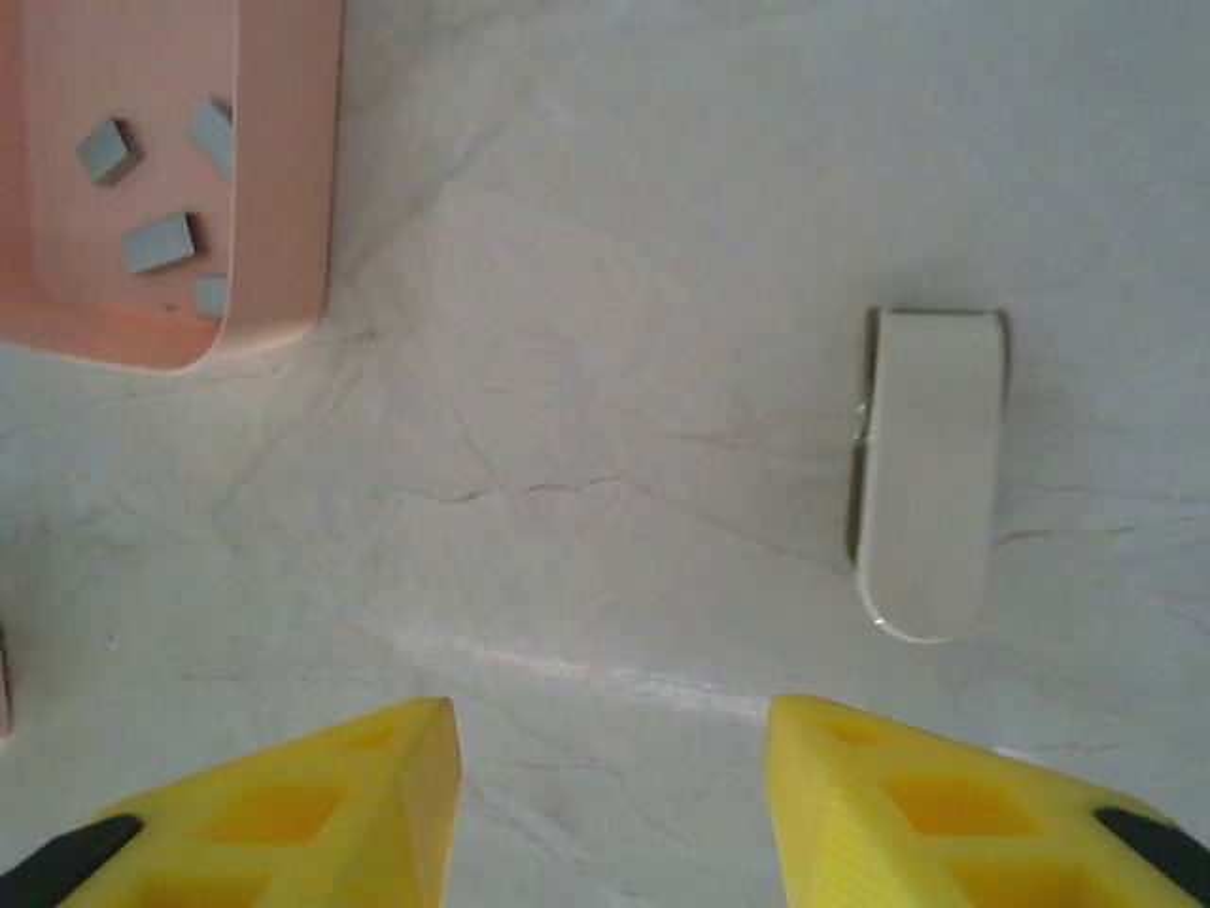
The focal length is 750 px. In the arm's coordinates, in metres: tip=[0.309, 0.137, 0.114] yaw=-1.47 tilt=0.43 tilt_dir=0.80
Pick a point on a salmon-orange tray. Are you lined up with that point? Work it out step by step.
Salmon-orange tray: at (282, 192)
Where the gripper would land: (720, 542)
Gap right in the picture ≈ -0.105 m
Gap up in the picture ≈ 0.089 m
Picture right, in the arm's axes = (cos(yaw), sin(yaw)) = (cos(-1.47), sin(-1.47)) = (0.101, -0.995)
Picture up, in the arm's axes = (-sin(yaw), cos(yaw)) = (0.995, 0.101)
Move = gap right × picture right + gap up × picture up = -0.105 × (0.101, -0.995) + 0.089 × (0.995, 0.101) = (0.078, 0.113) m
Goal = tip + move = (0.309, 0.137) + (0.078, 0.113) = (0.387, 0.250) m
Length of the move = √(0.078² + 0.113²) = 0.137 m
Lined up (within 0.02 m)? 0.137 ≥ 0.02, so no
